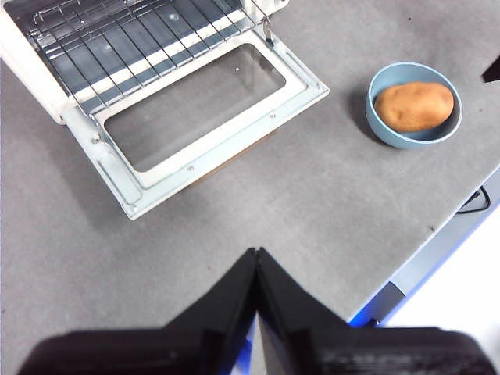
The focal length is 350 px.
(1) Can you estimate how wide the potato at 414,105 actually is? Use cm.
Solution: 6.3 cm
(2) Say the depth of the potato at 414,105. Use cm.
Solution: 45.2 cm
